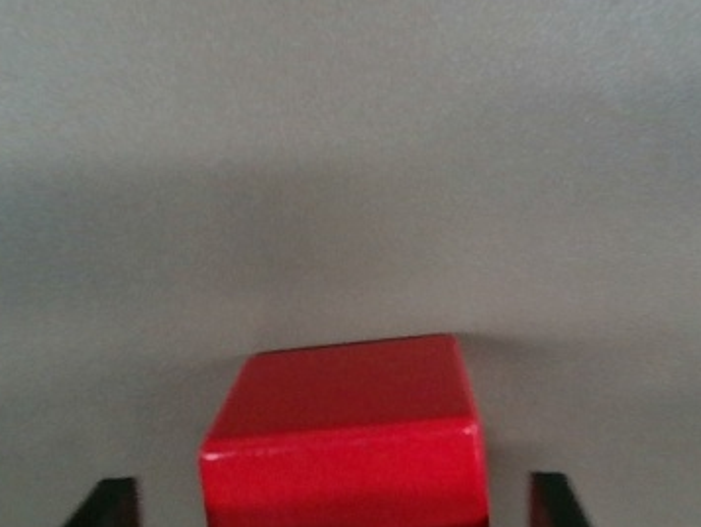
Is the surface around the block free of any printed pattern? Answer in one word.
Yes
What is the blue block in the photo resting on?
The block is red, not blue, and it appears to be resting on a plain grey surface.
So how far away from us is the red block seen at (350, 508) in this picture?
Its depth is about 13.4 cm.
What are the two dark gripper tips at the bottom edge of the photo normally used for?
They are used for grasping and holding objects.
